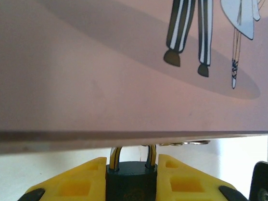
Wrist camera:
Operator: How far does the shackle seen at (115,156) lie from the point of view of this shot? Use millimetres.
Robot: about 76 mm
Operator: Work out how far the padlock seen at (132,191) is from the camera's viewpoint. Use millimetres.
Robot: about 73 mm
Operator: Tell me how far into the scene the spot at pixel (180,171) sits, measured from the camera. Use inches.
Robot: about 3.0 in
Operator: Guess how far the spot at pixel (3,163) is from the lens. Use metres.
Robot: about 0.094 m
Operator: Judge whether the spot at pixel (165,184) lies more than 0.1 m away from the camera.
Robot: no
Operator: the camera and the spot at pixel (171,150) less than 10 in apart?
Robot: yes
